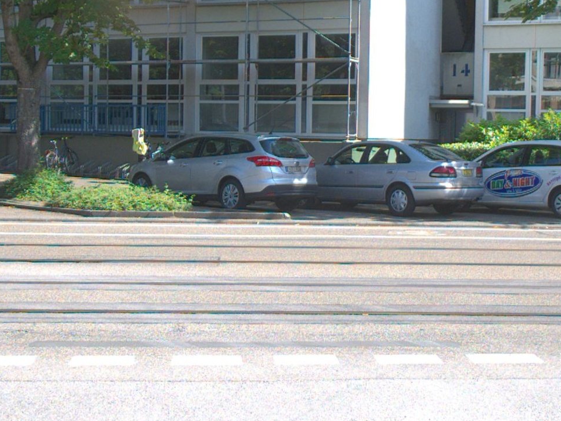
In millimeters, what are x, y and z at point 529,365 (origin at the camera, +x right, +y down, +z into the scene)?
(1723, 1021, 6544)

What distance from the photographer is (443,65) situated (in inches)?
1303

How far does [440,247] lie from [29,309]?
637cm

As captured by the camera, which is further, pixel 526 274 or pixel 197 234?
pixel 197 234

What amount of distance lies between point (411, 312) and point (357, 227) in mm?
7620

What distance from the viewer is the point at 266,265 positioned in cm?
1087

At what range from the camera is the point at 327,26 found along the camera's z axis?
86.8 ft

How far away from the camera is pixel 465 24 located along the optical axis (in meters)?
36.6

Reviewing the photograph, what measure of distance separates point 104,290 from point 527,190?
11.8 meters

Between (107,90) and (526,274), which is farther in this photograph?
(107,90)

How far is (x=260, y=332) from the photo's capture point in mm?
7430

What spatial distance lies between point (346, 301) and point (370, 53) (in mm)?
18146

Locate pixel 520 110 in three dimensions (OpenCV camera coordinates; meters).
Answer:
(8.06, -3.17, 31.37)

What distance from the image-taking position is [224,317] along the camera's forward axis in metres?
7.92

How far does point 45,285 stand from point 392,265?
3.95m

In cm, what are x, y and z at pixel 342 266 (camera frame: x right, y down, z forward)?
(70, 61, 1076)

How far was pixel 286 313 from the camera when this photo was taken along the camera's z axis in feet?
26.7

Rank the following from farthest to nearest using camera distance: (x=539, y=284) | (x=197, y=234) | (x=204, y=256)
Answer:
(x=197, y=234), (x=204, y=256), (x=539, y=284)

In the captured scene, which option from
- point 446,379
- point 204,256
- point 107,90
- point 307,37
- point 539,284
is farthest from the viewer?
point 107,90

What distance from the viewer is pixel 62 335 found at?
7312 mm

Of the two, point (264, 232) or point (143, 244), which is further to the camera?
point (264, 232)

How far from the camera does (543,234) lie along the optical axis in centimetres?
1497

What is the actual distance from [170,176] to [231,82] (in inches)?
360
